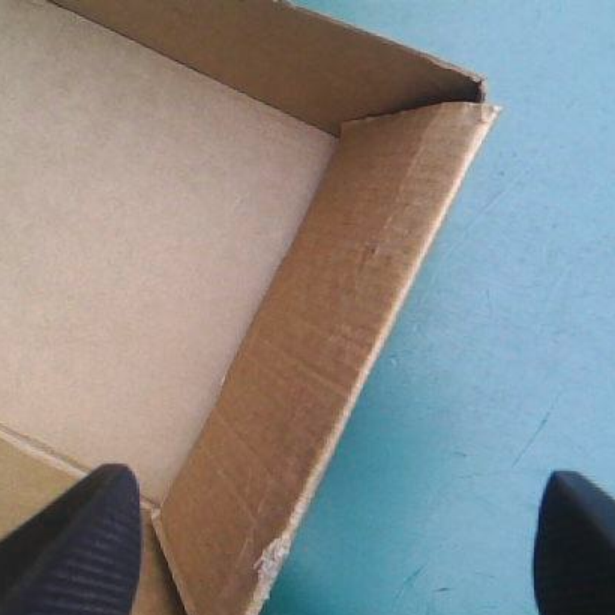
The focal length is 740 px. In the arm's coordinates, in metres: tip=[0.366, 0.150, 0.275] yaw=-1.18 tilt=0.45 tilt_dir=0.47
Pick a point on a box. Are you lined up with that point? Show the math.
Box: at (146, 221)
Going straight down, the gripper lands at: (346, 438)
Offset right in the image ≈ -0.087 m
Offset up in the image ≈ 0.091 m
Image right, in the arm's axes = (cos(yaw), sin(yaw)) = (cos(-1.18), sin(-1.18)) = (0.381, -0.925)
Image up, in the arm's axes = (-sin(yaw), cos(yaw)) = (0.925, 0.381)
Move = offset right × image right + offset up × image up = -0.087 × (0.381, -0.925) + 0.091 × (0.925, 0.381) = (0.051, 0.115) m
Target = tip + move = (0.366, 0.150) + (0.051, 0.115) = (0.417, 0.265) m
Distance to move = √(0.051² + 0.115²) = 0.126 m
Lined up (within 0.02 m)? 0.126 ≥ 0.02, so no
